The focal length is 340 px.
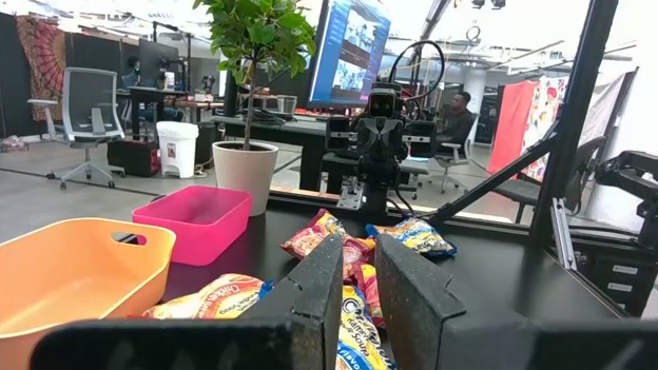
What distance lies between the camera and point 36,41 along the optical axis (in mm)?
4125

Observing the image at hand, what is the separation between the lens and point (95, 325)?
0.114 ft

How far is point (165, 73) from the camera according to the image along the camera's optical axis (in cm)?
400.3

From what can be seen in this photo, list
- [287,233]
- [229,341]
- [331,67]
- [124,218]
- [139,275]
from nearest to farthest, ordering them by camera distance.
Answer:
[229,341]
[139,275]
[287,233]
[331,67]
[124,218]

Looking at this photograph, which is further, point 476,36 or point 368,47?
point 476,36

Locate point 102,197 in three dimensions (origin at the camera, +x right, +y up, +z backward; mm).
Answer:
(-2003, -113, -2999)

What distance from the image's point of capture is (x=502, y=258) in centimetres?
61.3

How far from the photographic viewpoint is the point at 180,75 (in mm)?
4212

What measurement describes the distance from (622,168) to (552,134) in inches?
7.65

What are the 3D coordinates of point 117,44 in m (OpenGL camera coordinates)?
(-2.807, 1.862, -4.510)

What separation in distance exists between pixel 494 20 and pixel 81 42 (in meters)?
5.244

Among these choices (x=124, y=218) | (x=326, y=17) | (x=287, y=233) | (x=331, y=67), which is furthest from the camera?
(x=124, y=218)

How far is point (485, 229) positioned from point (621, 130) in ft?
10.368

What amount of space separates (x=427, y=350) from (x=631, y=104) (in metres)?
3.876

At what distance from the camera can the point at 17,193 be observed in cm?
288.5

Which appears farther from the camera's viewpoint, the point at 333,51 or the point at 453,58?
the point at 453,58

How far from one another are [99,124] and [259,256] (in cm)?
353.4

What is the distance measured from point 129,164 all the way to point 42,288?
3.827 metres

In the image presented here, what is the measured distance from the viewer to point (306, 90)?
101.0 cm

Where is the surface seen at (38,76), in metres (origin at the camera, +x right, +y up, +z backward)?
(-3.604, 1.347, -4.205)

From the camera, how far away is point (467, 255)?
0.612 meters

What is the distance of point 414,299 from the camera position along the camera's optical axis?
7.0 centimetres

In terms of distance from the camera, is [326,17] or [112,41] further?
[112,41]
